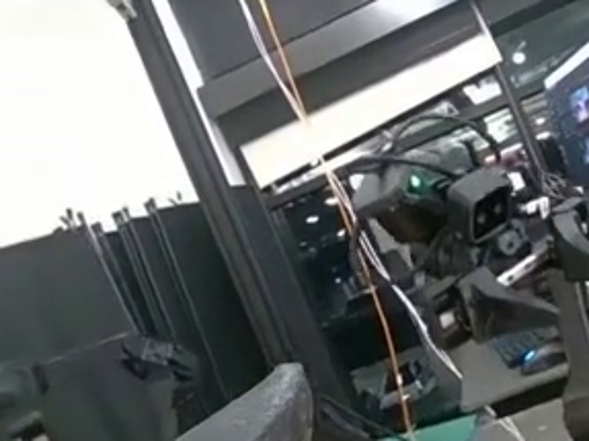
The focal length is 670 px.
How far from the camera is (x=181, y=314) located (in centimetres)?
298.6

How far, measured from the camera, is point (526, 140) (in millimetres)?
3589

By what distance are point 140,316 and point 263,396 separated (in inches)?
112.79

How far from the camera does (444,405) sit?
3.76 meters

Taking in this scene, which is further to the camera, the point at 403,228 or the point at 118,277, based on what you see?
the point at 118,277

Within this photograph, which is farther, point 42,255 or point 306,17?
point 306,17

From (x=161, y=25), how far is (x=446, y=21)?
297.5 centimetres

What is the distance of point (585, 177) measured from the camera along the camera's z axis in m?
1.55

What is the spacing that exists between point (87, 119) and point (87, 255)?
0.77m

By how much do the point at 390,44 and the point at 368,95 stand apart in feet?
1.00

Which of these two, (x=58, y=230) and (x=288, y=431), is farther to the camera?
(x=58, y=230)

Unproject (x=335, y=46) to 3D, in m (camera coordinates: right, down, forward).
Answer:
(0.240, -0.940, 3.704)

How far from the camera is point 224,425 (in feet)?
0.27

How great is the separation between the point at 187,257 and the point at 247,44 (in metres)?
1.48

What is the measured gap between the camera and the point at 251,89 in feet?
12.98

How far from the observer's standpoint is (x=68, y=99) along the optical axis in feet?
10.63

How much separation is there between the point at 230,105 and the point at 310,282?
3.661 ft

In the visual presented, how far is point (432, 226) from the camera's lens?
0.57 meters

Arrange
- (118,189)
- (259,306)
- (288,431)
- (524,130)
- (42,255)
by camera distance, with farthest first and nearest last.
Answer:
(524,130), (118,189), (42,255), (259,306), (288,431)

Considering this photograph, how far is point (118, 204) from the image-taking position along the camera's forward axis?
3.10 m

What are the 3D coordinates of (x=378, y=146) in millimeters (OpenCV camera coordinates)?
(495, -421, 3835)

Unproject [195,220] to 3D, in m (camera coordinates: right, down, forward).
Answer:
(-0.433, 0.006, 3.180)

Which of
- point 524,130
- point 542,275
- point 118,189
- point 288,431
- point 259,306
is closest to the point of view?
point 288,431
